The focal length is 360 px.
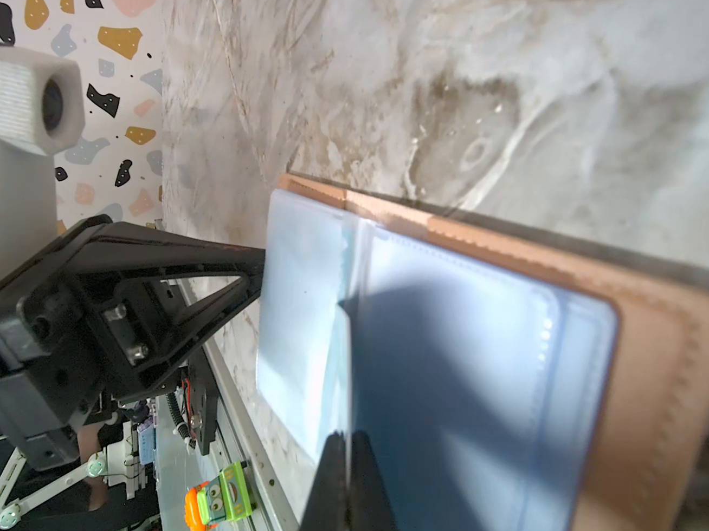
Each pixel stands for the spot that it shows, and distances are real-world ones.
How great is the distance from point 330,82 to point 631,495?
0.136 meters

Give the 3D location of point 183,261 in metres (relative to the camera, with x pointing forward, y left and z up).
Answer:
(0.158, 0.075, 0.002)

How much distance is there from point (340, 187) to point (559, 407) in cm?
9.4

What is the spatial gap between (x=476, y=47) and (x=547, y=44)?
18 mm

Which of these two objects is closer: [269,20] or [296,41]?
[296,41]

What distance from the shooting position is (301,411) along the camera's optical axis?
15.5 centimetres

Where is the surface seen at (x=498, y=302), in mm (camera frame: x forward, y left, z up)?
(79, -31, -7)

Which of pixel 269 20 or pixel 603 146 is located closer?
pixel 603 146

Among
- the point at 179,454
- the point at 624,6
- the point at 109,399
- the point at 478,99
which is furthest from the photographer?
the point at 179,454

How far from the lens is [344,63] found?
5.05 inches

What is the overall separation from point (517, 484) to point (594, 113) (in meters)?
0.069

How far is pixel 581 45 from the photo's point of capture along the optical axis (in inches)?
2.60

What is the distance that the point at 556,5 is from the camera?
0.226 ft

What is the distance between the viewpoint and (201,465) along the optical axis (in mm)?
363

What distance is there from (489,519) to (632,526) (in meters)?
0.028

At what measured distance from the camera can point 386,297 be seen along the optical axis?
0.356 ft

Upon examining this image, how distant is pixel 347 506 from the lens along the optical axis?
0.238 feet

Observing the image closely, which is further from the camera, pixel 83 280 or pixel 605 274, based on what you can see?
pixel 83 280

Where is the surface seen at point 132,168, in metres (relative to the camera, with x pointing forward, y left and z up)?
(0.566, 0.352, 0.146)

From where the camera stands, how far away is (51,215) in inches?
6.50

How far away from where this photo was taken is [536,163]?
0.245ft

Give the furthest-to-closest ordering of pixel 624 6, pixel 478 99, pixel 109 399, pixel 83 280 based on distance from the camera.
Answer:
pixel 109 399 > pixel 83 280 > pixel 478 99 > pixel 624 6

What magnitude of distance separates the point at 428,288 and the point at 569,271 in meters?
0.034
